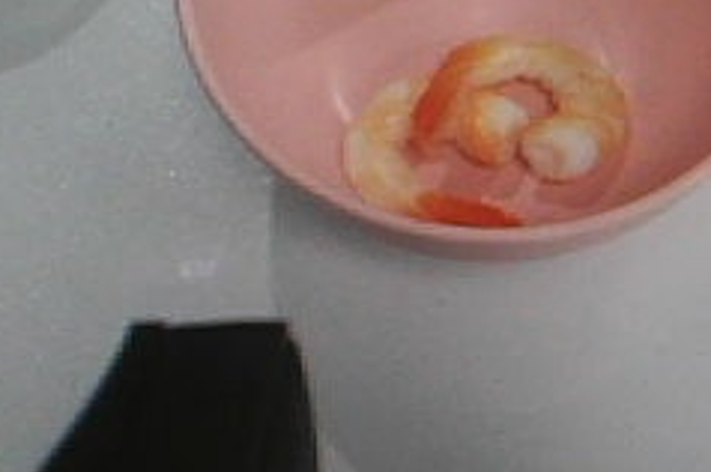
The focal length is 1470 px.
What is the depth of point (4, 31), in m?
0.37
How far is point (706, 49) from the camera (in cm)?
32.9
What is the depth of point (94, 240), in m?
0.34
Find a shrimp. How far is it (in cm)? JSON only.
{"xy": [560, 144], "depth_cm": 32.8}
